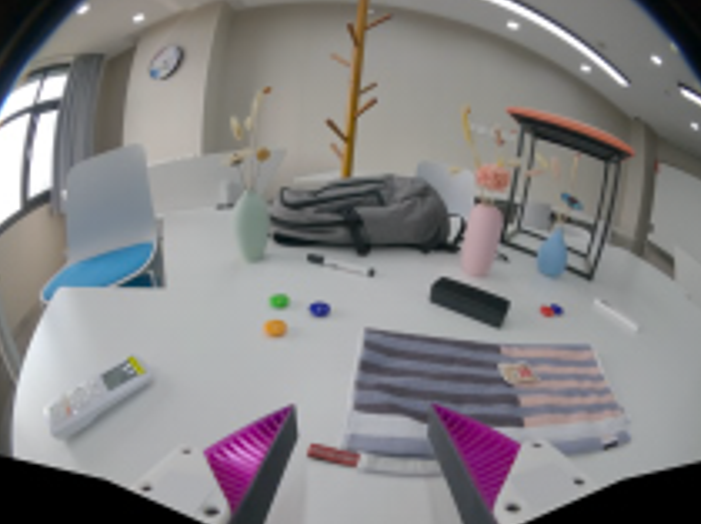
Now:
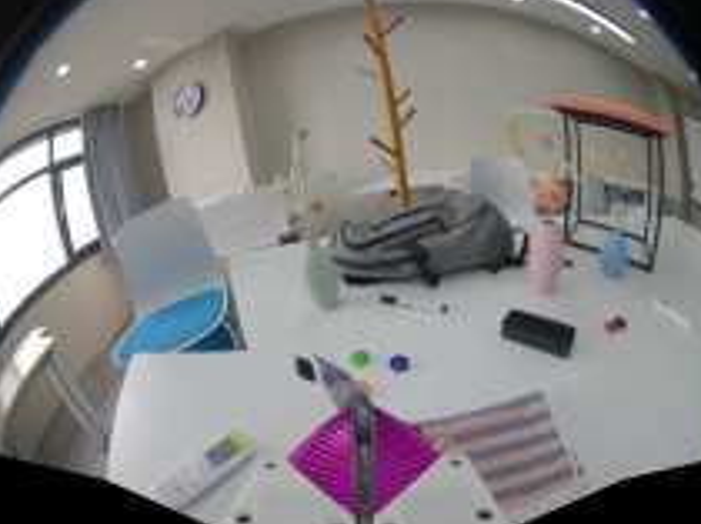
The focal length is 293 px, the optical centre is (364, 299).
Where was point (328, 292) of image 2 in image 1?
[257, 243]
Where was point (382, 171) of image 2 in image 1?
[330, 162]
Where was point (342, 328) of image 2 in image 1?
[264, 277]
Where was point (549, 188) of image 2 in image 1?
[493, 169]
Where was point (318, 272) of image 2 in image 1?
[250, 219]
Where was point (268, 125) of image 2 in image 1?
[231, 101]
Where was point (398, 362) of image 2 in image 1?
[318, 308]
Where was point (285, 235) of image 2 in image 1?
[222, 204]
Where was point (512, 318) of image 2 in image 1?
[442, 283]
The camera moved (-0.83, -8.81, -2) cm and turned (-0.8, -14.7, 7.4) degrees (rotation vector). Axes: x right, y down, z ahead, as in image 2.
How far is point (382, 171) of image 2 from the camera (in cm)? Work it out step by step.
Same point in image 1: (330, 162)
Lens distortion: too large to triangulate
Depth ~ 253.0 cm
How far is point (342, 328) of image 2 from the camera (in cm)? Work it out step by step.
Same point in image 1: (264, 277)
Lens distortion: small
Without the rotation = (264, 277) rotated by (0.8, 14.7, -7.4) degrees = (340, 282)
Parallax in y = 282 - 328 = -46 px
Pixels from centre = 282 - 299 = -17 px
Depth = (focal length * move down - pixels from centre * move ahead) / parallax = (293 * (-8.81) - (-17) * (-2)) / (-46) = (-2581.33 - 34) / (-46) = -2615.33 / (-46) = 56.9 cm
